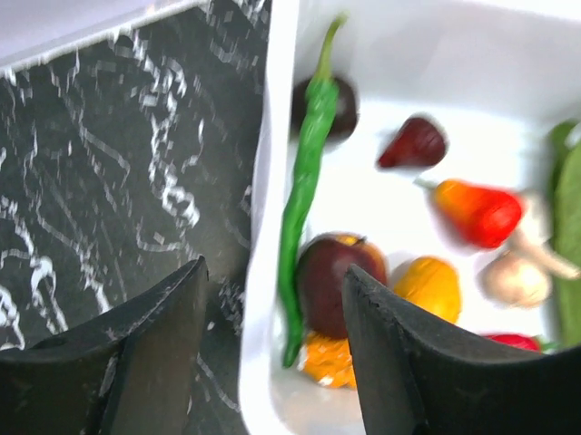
Operator: The tub near column 269, row 136: still ahead of the fingertips after they advance 20 cm in the direction they face? Answer yes or no. (Use 'null' if it's out of view.)
Robot: No.
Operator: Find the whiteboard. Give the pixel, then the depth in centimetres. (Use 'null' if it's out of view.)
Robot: null
